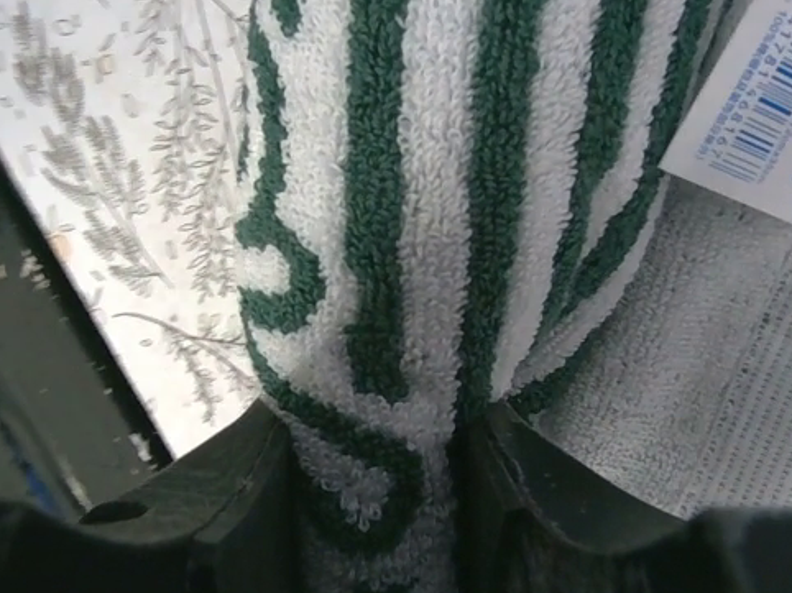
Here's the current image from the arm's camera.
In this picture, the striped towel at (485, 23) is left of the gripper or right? right
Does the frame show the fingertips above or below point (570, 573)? above
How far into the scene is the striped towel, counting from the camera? about 8.7 centimeters
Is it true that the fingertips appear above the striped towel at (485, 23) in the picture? no
